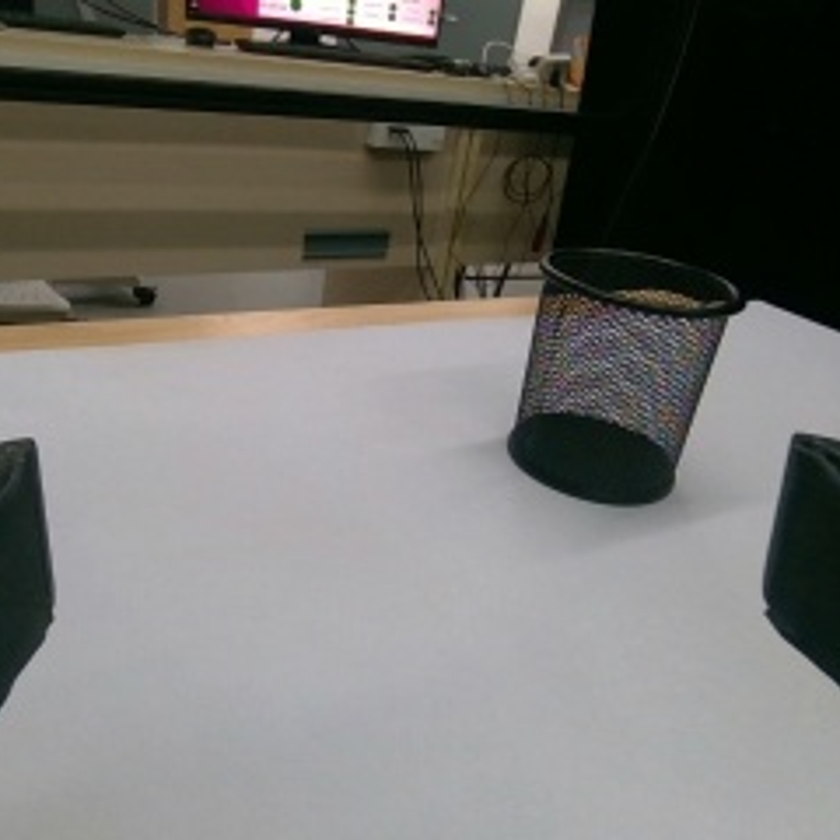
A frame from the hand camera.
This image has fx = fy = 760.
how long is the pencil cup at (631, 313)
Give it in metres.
0.125 m
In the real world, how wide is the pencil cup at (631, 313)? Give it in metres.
0.074 m
